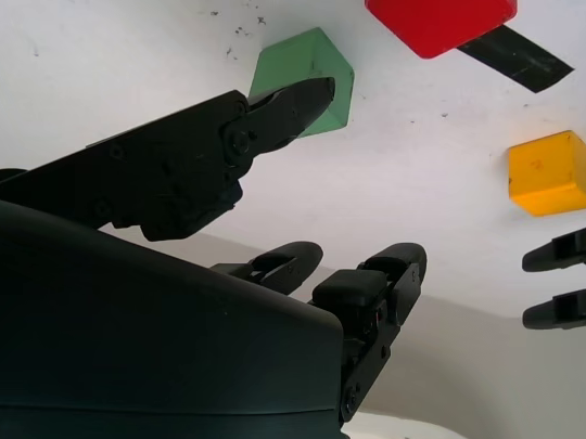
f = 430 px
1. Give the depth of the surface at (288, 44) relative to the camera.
270 millimeters.
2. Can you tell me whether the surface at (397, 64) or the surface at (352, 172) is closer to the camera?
The surface at (397, 64).
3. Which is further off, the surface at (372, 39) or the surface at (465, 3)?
The surface at (372, 39).
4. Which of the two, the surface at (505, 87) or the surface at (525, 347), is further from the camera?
The surface at (525, 347).
